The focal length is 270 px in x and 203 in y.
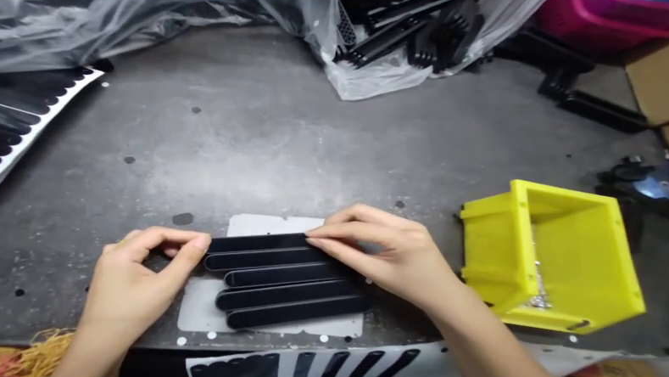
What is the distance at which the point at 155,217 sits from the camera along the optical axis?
0.25 metres

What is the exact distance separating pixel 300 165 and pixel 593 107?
497mm

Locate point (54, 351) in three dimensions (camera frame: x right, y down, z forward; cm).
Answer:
(-21.2, 16.5, 15.2)

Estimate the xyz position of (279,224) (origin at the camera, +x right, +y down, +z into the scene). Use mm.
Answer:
(-62, 52, 290)

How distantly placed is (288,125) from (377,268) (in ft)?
0.80

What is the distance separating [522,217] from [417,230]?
0.439 ft

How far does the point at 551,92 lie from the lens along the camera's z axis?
0.54 metres

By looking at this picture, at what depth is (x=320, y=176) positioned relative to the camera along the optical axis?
1.100ft

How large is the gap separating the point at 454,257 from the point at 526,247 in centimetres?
7.8

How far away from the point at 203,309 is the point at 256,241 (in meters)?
0.10

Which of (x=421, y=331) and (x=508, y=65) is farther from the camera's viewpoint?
(x=508, y=65)

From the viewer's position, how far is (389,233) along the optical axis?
223mm

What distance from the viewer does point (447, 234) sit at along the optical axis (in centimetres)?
36.4

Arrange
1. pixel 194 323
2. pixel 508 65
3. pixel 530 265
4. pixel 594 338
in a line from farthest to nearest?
pixel 508 65
pixel 594 338
pixel 530 265
pixel 194 323

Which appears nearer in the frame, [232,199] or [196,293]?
[196,293]

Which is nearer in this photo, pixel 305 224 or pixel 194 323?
pixel 194 323

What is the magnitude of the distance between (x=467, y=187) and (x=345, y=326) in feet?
0.91

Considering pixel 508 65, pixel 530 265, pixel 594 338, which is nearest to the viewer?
pixel 530 265

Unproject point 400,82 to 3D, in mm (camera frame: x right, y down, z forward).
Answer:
(87, -198, 436)

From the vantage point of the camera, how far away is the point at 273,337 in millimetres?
244

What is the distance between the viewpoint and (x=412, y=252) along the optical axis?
0.722 feet

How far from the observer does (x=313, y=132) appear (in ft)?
1.18

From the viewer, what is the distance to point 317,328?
261 mm
